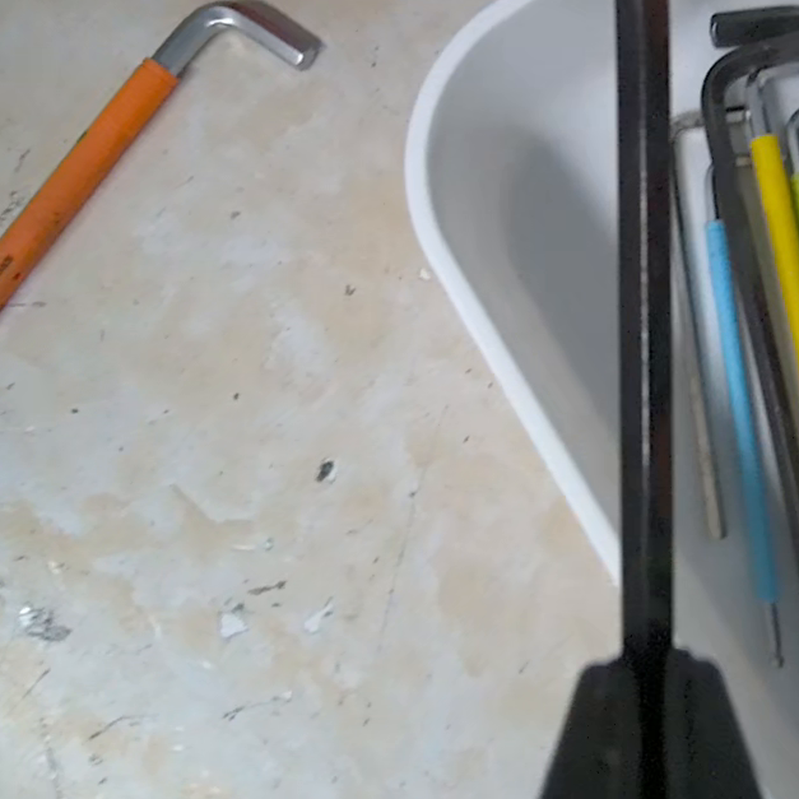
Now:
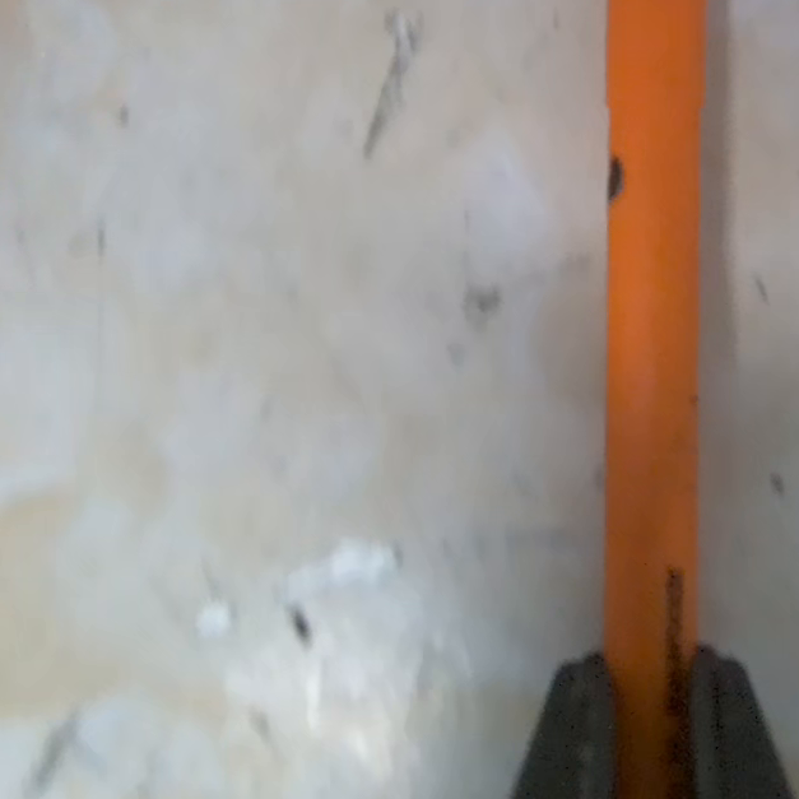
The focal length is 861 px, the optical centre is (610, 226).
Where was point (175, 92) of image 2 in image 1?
out of view
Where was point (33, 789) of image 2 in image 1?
out of view
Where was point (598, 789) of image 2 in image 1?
on the gripper
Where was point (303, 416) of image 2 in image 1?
out of view
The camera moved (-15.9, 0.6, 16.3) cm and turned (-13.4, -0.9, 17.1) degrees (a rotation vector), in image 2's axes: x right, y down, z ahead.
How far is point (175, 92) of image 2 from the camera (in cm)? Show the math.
In image 1: out of view, so can't triangulate
Depth ~ 10.0 cm
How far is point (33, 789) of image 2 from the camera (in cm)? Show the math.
In image 1: out of view, so can't triangulate
Depth ~ 9.7 cm
